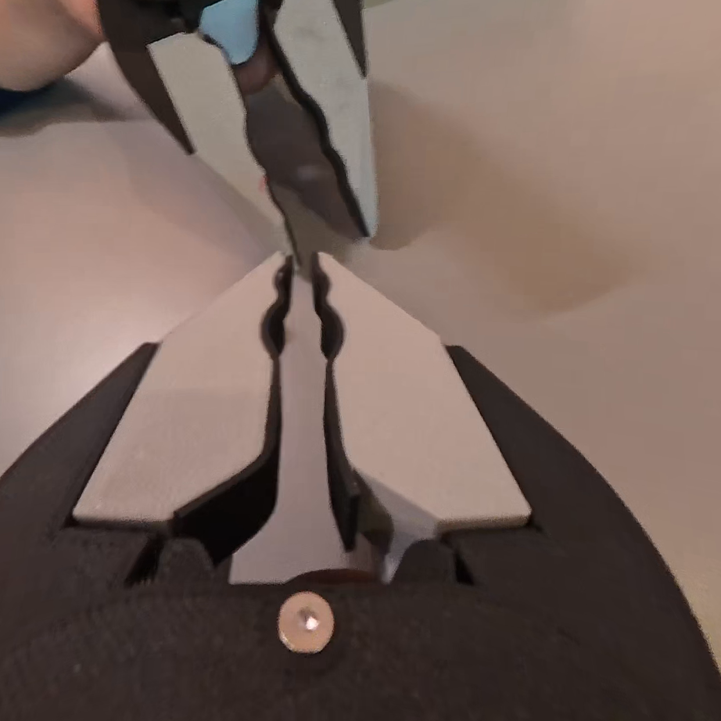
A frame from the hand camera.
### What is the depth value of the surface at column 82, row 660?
Roughly 4.8 cm

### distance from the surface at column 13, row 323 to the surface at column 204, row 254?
Roughly 10.1 cm

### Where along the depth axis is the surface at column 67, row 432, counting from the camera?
Roughly 7.2 cm

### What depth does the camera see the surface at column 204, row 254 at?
Roughly 21.8 cm

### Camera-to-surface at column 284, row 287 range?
Roughly 11.6 cm

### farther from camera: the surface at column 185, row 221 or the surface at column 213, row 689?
The surface at column 185, row 221

